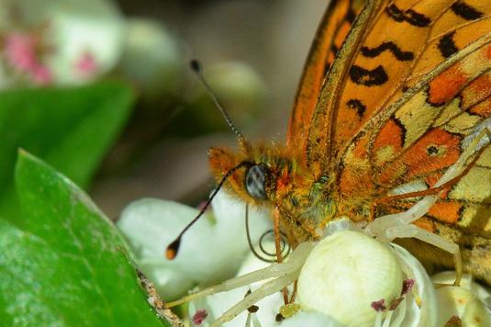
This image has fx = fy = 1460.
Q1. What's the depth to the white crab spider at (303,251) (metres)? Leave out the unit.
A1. 0.087

